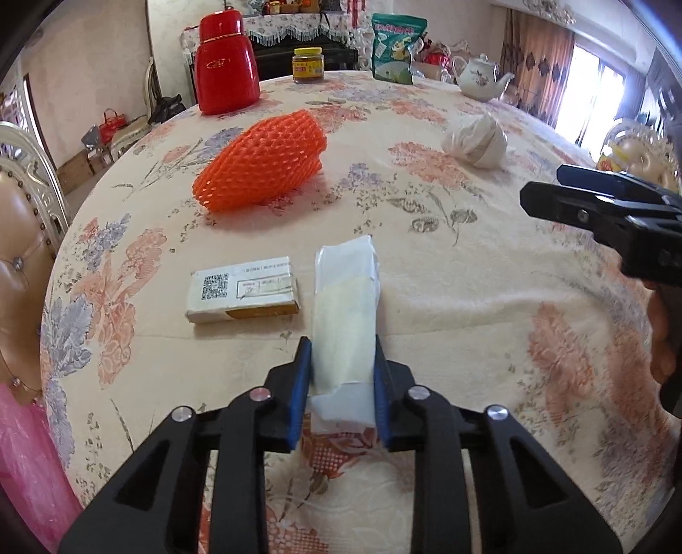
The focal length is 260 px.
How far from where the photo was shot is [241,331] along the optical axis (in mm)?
143

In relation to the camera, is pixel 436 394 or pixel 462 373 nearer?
pixel 436 394

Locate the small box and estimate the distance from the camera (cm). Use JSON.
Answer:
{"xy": [242, 295], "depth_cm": 13.9}

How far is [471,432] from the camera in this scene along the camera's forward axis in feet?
0.20

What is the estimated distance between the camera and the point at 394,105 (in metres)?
0.43

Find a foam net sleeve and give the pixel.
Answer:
(260, 162)

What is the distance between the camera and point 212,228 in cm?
19.7

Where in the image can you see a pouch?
[394, 47]

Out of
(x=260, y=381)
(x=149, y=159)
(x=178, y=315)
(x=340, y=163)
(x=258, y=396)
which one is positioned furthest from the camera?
(x=149, y=159)

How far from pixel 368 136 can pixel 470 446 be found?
0.35 meters

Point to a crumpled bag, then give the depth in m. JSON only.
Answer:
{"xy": [475, 137], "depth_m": 0.241}

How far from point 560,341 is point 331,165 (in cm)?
26.6

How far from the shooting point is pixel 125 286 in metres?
0.16

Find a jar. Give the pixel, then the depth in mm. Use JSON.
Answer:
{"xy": [308, 65], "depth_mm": 520}

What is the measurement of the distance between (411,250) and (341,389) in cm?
11.9

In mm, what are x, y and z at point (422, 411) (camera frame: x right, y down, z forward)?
(25, 39, 69)

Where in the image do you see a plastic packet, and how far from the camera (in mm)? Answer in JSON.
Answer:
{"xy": [345, 315], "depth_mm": 117}

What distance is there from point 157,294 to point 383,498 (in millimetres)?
188

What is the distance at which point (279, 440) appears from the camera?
2.48 inches

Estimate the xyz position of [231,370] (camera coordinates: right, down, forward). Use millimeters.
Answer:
(-58, 49, 128)

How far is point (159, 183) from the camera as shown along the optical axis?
25.0cm

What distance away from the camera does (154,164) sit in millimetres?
287

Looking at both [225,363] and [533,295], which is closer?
[225,363]
